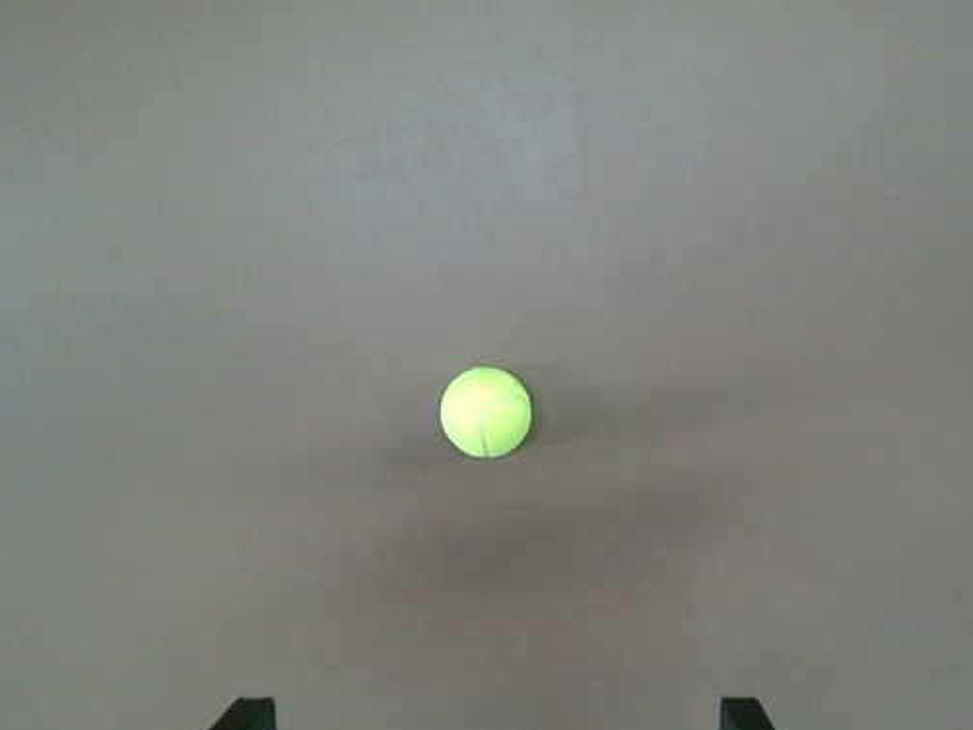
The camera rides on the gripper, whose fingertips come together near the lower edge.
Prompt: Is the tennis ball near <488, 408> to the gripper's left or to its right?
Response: left

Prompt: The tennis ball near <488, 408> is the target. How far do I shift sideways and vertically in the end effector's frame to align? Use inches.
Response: left 1.3in, up 1.7in

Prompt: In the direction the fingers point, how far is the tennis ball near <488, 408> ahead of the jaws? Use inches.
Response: 14.5in

